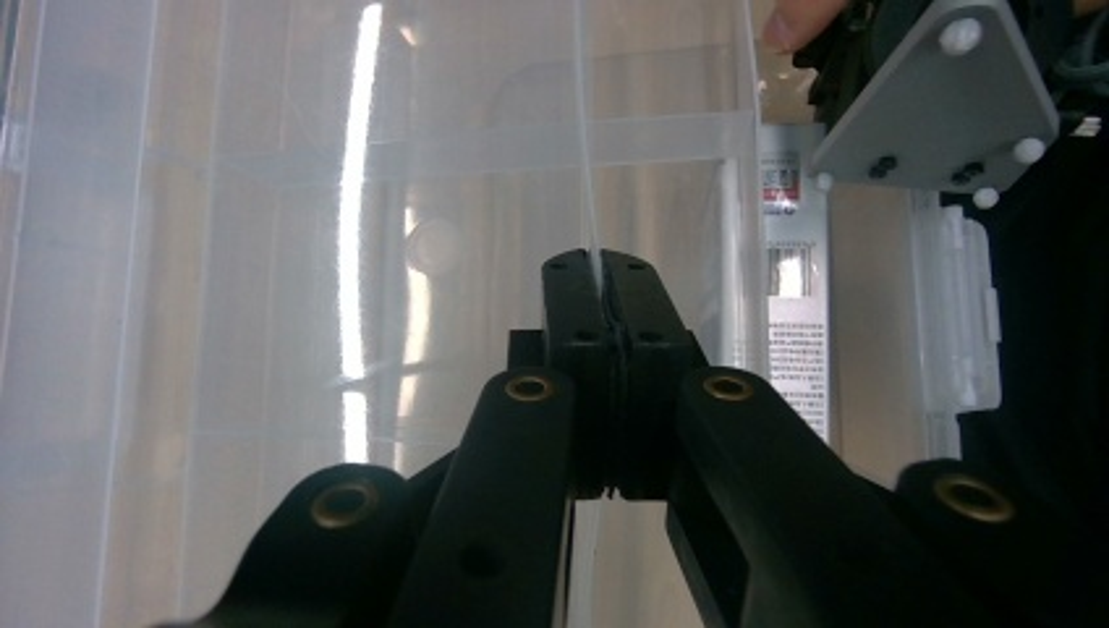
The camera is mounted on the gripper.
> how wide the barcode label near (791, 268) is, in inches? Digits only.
0.6
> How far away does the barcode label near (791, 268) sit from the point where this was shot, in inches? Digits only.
7.6
